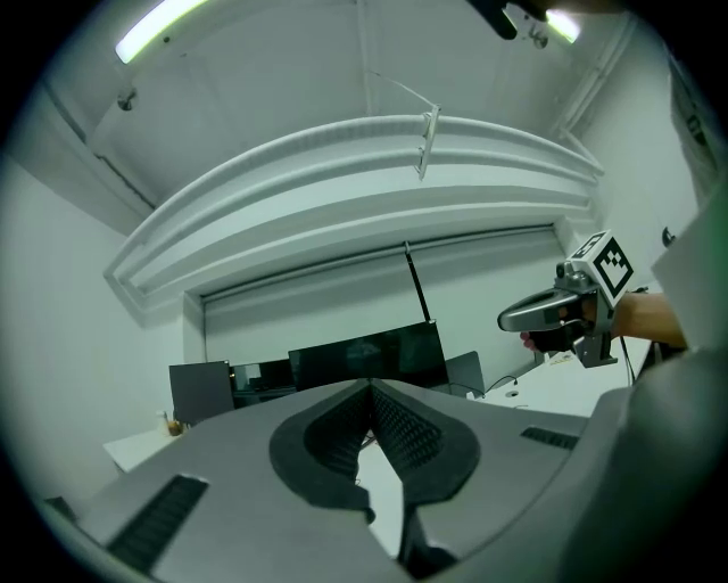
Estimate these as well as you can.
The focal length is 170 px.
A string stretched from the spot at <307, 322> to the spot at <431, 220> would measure 1.080 m.
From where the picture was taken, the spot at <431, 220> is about 1.047 m away.
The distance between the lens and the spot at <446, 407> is 0.070 m.
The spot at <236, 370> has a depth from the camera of 1.127 m.
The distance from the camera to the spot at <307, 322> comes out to 1.131 m.
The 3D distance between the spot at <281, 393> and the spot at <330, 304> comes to 0.754 m.
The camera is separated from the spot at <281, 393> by 1.073 m.
